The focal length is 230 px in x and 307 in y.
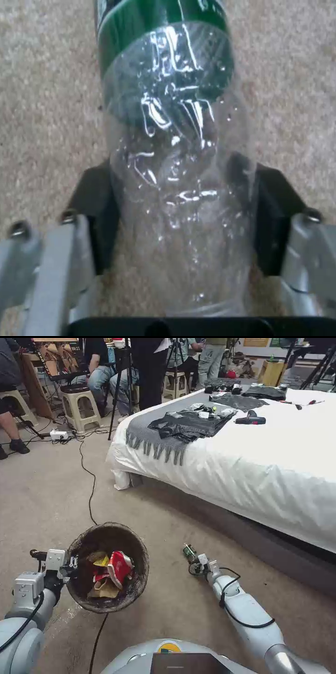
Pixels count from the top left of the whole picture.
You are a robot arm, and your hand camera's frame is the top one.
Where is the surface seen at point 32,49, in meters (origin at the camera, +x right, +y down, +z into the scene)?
(-0.101, -0.066, 0.164)

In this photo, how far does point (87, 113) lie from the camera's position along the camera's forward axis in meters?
0.153

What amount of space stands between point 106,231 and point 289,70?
159 mm

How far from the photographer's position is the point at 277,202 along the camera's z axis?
0.094m

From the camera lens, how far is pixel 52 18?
6.86 inches

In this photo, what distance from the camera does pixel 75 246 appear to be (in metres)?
0.078

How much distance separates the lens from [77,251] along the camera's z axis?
79 mm

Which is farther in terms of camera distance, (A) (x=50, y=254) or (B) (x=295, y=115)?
(B) (x=295, y=115)

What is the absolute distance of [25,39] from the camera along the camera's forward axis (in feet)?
0.547

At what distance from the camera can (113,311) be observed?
0.122 metres

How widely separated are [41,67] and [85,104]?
0.042 meters

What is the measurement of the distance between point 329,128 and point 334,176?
27 mm

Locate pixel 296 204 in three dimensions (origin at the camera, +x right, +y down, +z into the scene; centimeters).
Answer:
(5.2, 1.1, 9.4)

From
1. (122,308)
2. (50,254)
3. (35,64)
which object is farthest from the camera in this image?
(35,64)

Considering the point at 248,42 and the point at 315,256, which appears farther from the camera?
the point at 248,42

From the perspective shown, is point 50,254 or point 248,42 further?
point 248,42

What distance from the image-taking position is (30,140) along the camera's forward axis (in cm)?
14.4

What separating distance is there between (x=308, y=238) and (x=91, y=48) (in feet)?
0.530

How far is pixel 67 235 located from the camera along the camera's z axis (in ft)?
0.251

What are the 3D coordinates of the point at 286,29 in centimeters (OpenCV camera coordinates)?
(9.4, -8.3, 18.4)

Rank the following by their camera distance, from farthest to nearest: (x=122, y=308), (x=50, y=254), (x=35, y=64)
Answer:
(x=35, y=64), (x=122, y=308), (x=50, y=254)

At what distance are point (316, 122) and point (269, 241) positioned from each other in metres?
0.103
